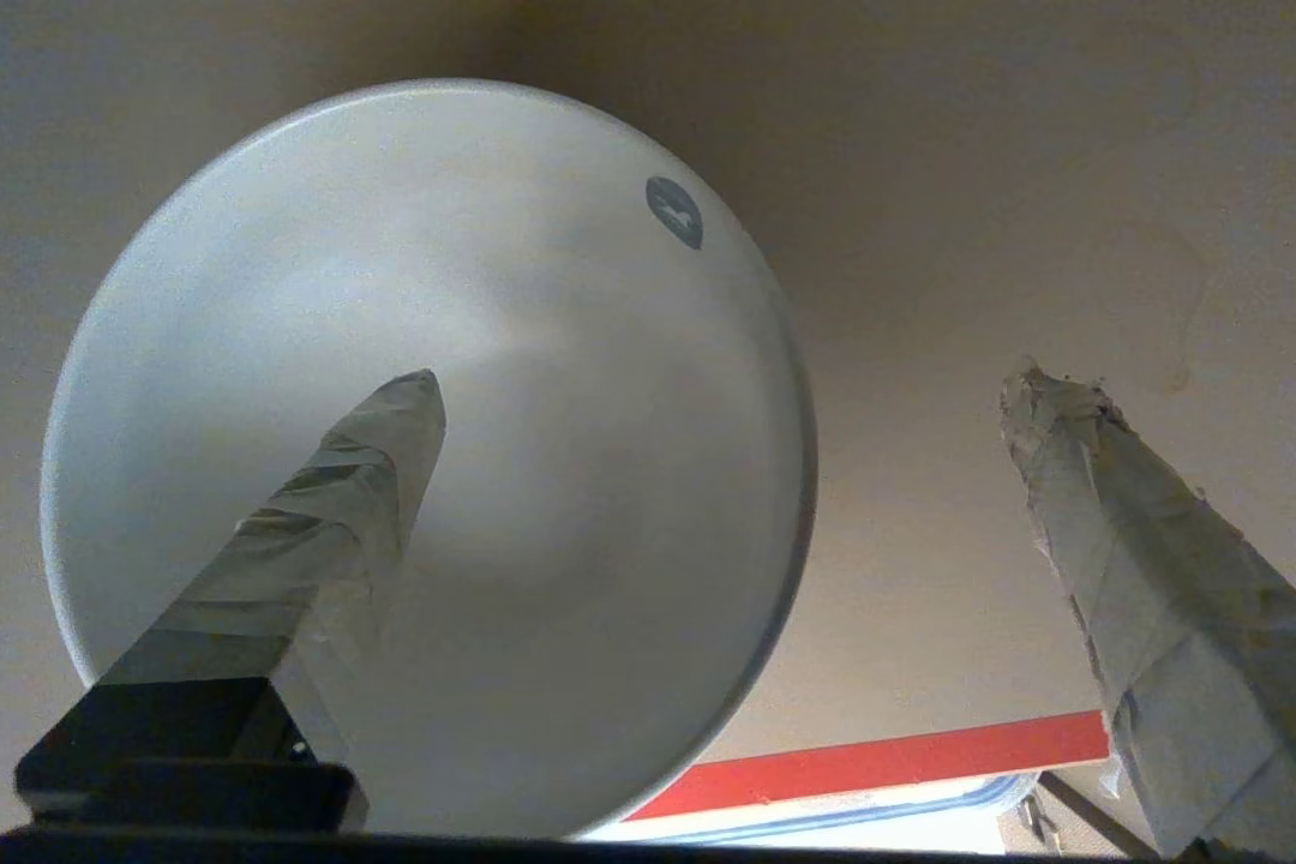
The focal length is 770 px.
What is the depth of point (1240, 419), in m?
0.165
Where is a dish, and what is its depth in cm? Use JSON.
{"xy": [570, 481], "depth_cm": 16.1}
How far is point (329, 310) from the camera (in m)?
0.148
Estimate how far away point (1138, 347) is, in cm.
17.0
